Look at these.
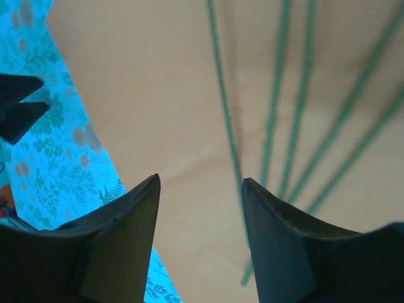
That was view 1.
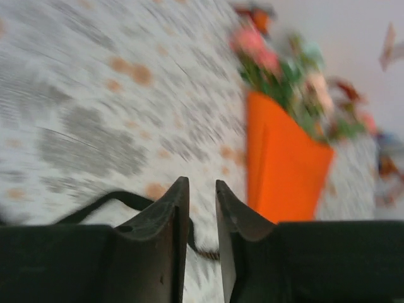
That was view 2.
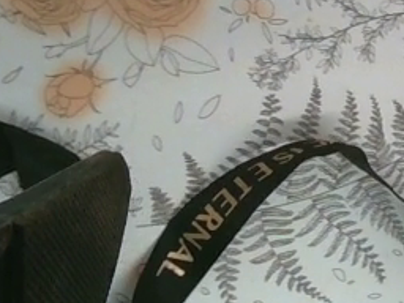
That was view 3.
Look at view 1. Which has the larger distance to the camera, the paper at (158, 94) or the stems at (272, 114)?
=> The paper.
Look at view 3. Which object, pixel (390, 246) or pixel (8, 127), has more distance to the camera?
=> Pixel (390, 246).
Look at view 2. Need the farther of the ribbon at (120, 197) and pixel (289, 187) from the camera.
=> Pixel (289, 187).
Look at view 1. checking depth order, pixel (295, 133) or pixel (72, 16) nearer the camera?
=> Pixel (295, 133).
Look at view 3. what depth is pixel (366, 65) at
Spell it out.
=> Twenty-eight centimetres.
